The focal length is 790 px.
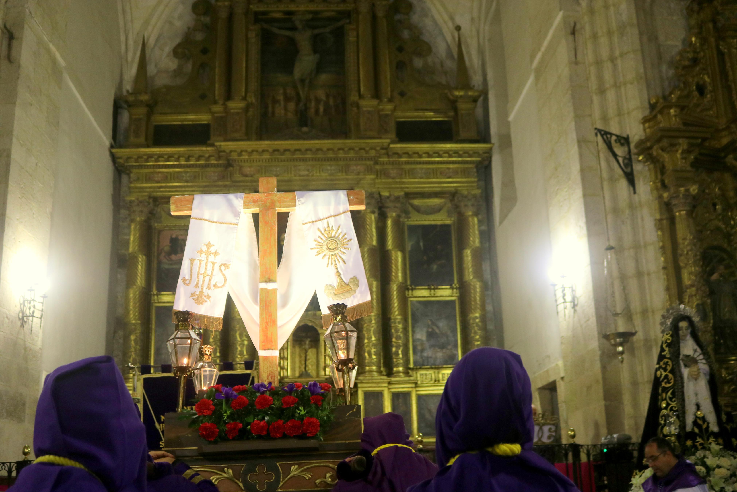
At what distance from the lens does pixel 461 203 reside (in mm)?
16016

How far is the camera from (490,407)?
2621 mm

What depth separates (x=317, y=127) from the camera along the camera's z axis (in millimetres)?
16609

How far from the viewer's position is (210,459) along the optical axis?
5.09 metres

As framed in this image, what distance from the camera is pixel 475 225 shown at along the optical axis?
15.9 m

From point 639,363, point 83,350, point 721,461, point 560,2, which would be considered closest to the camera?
point 721,461

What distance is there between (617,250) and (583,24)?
331cm

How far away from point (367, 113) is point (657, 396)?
31.8 ft

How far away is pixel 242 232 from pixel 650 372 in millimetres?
5058

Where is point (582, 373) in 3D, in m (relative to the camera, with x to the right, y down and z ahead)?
(2.84, 1.68, 10.41)

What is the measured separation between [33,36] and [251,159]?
5235mm

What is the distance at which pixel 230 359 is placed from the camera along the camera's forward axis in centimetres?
1488

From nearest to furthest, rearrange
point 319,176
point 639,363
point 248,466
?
point 248,466
point 639,363
point 319,176

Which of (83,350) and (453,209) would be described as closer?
(83,350)

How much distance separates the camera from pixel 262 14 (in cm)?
1714

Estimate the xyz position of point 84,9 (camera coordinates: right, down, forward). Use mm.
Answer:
(-5063, -4202, 13992)

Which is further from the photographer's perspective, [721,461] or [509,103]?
[509,103]

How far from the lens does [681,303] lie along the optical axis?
30.0ft

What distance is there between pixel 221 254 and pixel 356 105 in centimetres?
870

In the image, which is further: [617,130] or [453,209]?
[453,209]

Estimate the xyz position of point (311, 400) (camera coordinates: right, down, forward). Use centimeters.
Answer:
(-38, 104, 530)

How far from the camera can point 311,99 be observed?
16875mm

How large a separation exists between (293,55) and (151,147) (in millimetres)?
3696
